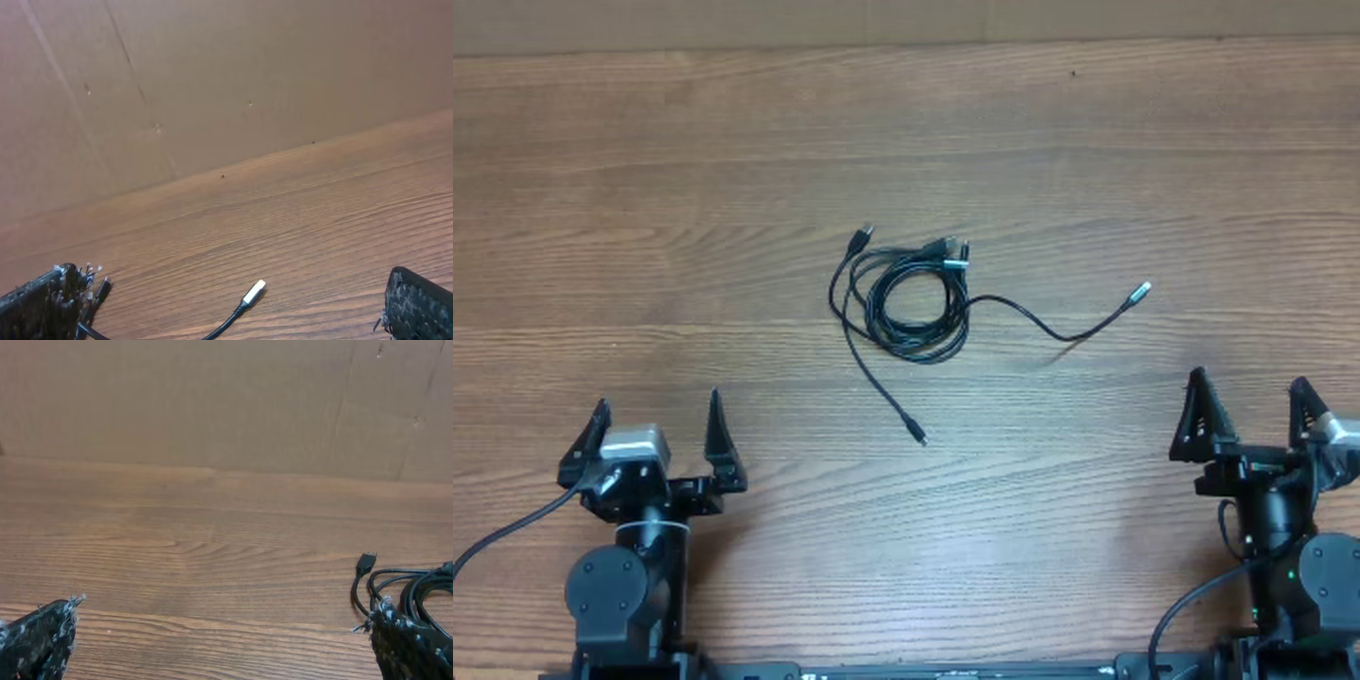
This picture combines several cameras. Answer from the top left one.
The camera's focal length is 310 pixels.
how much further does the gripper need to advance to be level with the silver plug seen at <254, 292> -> Around 16.7 centimetres
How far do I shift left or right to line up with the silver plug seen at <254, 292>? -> Right: 1.5 centimetres
